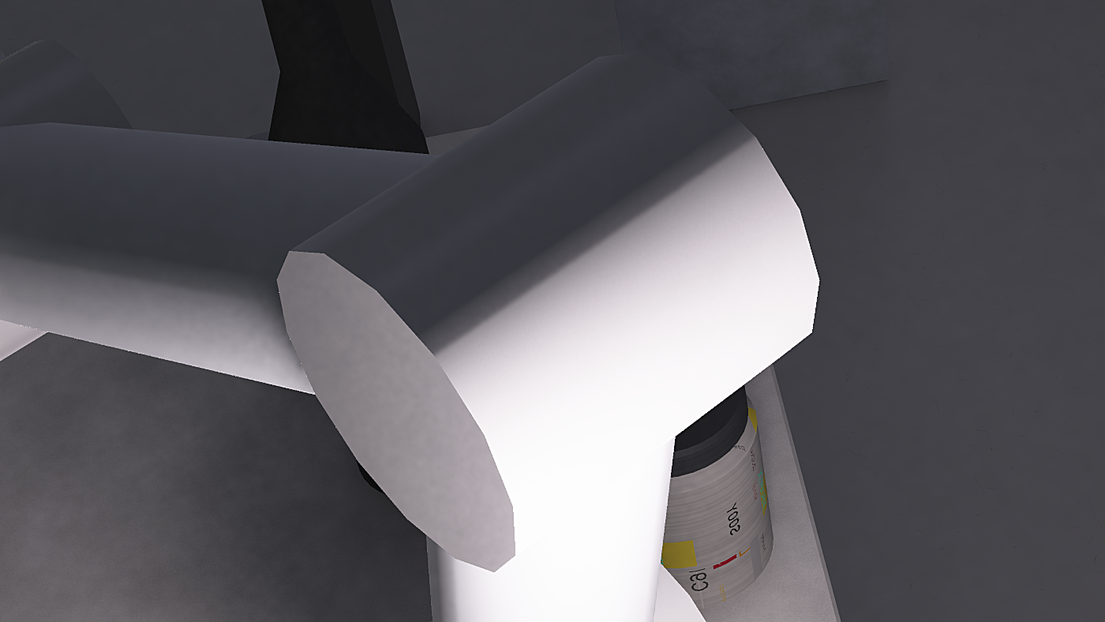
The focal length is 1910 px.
Input: What distance separates point (31, 597) from the camera?
Output: Roughly 37.6 inches
Input: Tell me by how much point (672, 489) is farther from the camera than point (357, 425).
Output: Roughly 13.1 inches
Input: What is the depth value of point (728, 491)?
Output: Roughly 32.7 inches
Input: Which of point (699, 494) and point (803, 207) is at the greater distance from the camera?
Output: Point (803, 207)
Input: How far does the camera sit from point (630, 185)?
Output: Roughly 17.7 inches
Input: Kindly provide the distance between point (699, 494) and point (357, 425).
Output: Roughly 14.0 inches
Input: How far is point (672, 489) away from point (728, 491)?
Output: Roughly 1.1 inches
